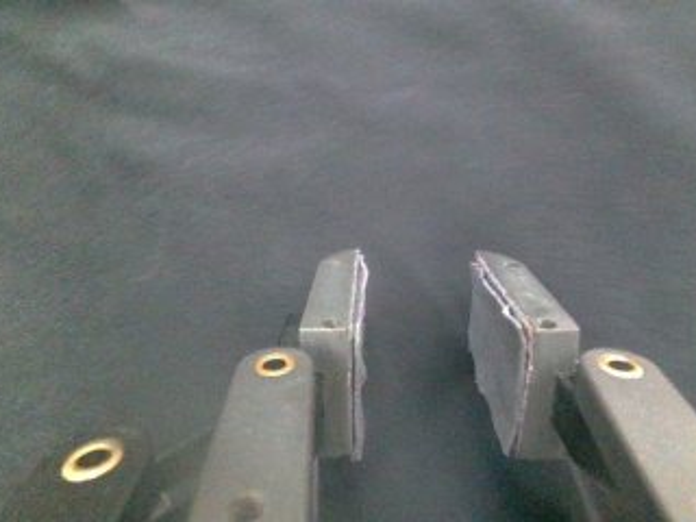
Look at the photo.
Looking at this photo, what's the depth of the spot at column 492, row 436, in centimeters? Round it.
13 cm.
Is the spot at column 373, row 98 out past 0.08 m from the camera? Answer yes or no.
Yes.
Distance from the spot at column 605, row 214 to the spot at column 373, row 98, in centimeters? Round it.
10 cm.
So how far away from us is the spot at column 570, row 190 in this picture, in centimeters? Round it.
17 cm.
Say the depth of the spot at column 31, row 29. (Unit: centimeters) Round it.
21 cm.
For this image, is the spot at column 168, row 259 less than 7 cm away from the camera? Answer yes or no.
No.
